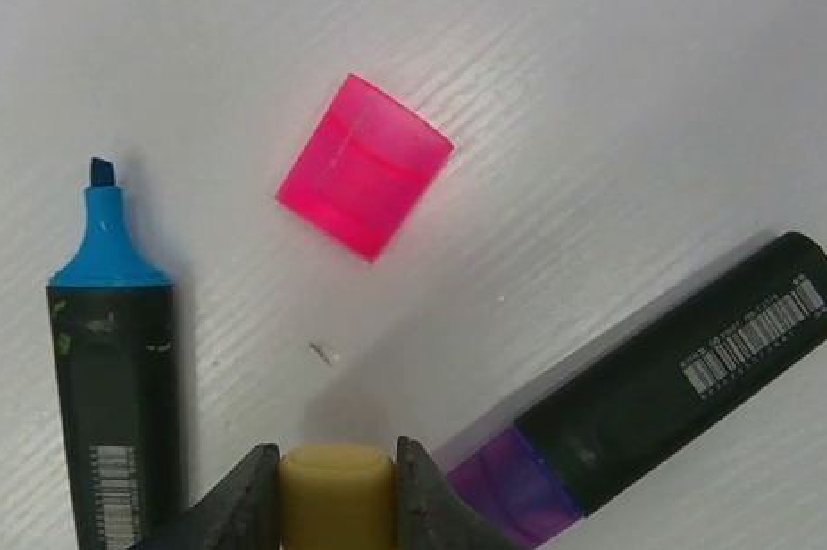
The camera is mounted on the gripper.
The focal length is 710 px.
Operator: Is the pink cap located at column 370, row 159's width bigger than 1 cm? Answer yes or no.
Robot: Yes.
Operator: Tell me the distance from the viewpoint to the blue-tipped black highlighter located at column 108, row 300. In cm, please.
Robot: 14.9 cm.
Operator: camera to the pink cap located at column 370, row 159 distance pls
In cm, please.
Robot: 14.6 cm.
